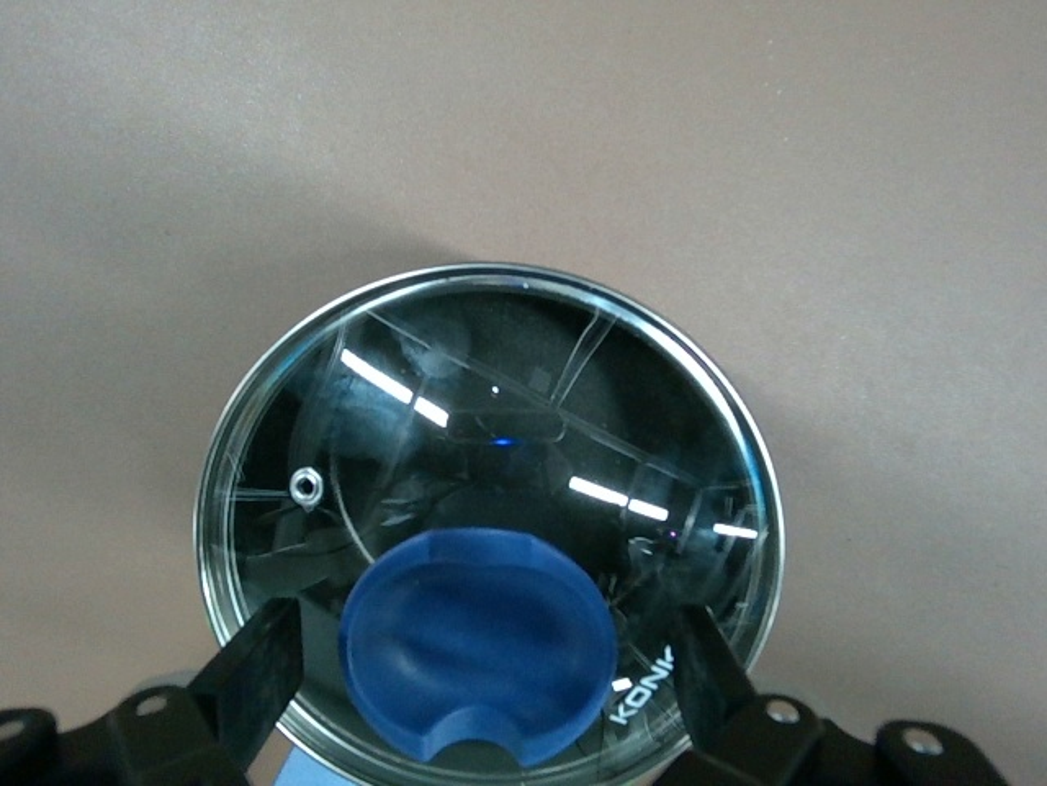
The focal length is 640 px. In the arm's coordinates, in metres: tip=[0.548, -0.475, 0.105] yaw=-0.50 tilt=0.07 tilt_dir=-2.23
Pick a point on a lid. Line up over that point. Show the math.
Lid: pixel (514, 400)
Spot straight below the gripper: (488, 640)
Offset right in the picture ≈ 0.006 m
Offset up in the picture ≈ 0.050 m
Picture right, in the arm's axes = (cos(yaw), sin(yaw)) = (cos(-0.50), sin(-0.50)) = (0.878, -0.479)
Picture up, in the arm's axes = (-sin(yaw), cos(yaw)) = (0.479, 0.878)
Move = offset right × picture right + offset up × picture up = 0.006 × (0.878, -0.479) + 0.050 × (0.479, 0.878) = (0.029, 0.041) m
Target = tip + move = (0.548, -0.475) + (0.029, 0.041) = (0.577, -0.434) m
Distance to move = √(0.029² + 0.041²) = 0.050 m
Lined up to begin with (within 0.02 m)? 0.050 ≥ 0.02, so no
